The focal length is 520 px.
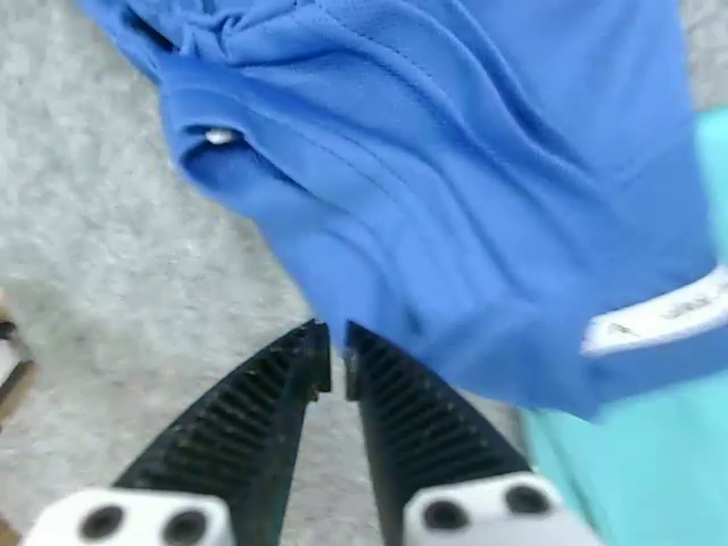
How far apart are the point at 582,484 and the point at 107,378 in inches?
7.68

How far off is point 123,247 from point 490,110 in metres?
0.137

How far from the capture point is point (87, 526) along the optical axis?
72mm

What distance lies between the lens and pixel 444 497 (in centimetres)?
7.6

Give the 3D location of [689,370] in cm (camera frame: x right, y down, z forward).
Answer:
(9.3, 2.9, 14.4)

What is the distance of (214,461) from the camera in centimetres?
8.8

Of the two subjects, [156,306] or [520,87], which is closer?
[520,87]

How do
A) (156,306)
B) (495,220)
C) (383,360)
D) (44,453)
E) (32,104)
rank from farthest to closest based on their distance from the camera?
(44,453) > (156,306) > (32,104) > (495,220) > (383,360)

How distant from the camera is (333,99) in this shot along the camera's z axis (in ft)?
0.467

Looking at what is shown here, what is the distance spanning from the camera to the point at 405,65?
13.6 centimetres

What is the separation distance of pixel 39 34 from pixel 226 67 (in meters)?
0.068

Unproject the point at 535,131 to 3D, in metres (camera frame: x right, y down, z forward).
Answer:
(0.047, -0.036, 0.138)

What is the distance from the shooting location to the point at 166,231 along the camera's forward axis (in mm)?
187

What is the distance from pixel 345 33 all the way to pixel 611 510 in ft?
0.635

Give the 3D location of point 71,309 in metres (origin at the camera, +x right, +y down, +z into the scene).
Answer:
(-0.113, 0.017, 0.205)

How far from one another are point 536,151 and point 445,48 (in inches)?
1.42

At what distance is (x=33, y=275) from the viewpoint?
0.199 m

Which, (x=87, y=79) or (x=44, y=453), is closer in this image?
(x=87, y=79)

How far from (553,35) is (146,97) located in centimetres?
12.2

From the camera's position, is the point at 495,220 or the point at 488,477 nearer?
the point at 488,477

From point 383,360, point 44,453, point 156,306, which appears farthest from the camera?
point 44,453

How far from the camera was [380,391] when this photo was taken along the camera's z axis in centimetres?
10.9

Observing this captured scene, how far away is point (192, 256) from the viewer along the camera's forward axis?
190 millimetres
